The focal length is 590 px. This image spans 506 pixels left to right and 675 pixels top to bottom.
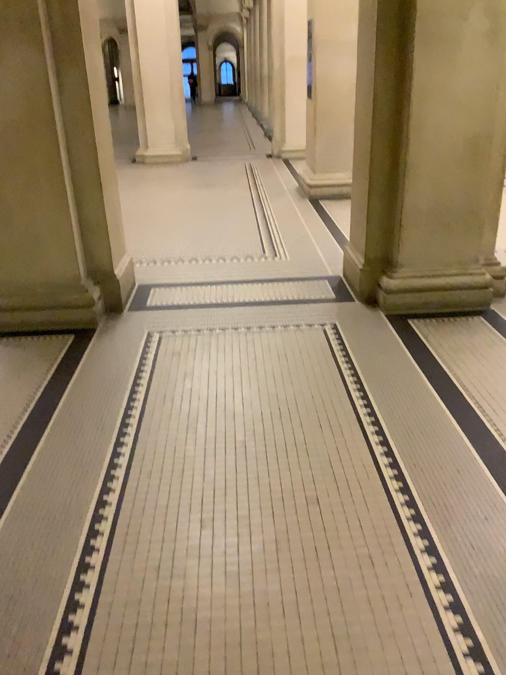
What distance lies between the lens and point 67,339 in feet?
12.4

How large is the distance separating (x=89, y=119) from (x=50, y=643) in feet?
9.82

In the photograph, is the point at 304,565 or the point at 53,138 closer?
the point at 304,565

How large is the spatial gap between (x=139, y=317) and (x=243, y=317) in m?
0.71

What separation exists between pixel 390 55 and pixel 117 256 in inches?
88.1

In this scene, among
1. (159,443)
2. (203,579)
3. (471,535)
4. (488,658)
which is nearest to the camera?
(488,658)

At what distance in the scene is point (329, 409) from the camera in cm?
288

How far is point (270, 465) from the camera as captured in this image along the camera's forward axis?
248 centimetres

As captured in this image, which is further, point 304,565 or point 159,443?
point 159,443

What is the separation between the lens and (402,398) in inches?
117

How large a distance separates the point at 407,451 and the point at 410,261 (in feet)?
5.74

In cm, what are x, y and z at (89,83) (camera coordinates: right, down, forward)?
(-99, -154, 358)

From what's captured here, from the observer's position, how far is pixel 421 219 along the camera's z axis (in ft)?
12.5

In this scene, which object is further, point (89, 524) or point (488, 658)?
point (89, 524)

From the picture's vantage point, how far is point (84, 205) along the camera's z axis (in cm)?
381

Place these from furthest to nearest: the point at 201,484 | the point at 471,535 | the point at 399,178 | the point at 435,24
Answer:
the point at 399,178 → the point at 435,24 → the point at 201,484 → the point at 471,535

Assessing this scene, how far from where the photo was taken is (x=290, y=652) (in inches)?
65.3

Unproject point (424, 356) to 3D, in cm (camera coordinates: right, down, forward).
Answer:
(99, 11, 342)

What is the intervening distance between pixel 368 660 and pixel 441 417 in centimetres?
138

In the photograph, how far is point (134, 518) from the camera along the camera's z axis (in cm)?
221

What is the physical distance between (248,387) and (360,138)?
2.07m

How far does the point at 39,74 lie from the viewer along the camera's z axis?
338 cm

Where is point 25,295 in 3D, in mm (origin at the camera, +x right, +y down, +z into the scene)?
(-1486, -276, 3859)
